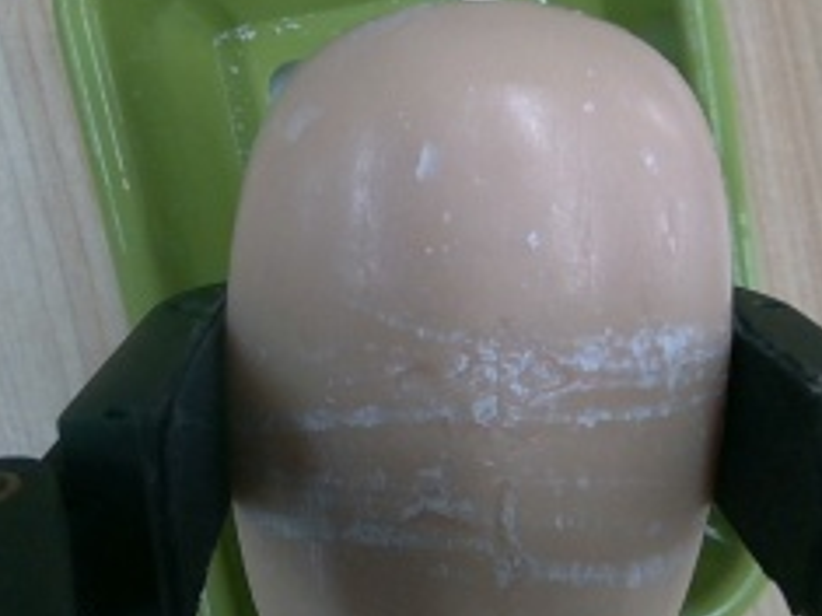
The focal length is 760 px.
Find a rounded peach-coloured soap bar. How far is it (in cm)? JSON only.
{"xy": [480, 281], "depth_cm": 7.3}
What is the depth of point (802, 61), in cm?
14.8
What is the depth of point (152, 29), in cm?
12.0
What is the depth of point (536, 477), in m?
0.077
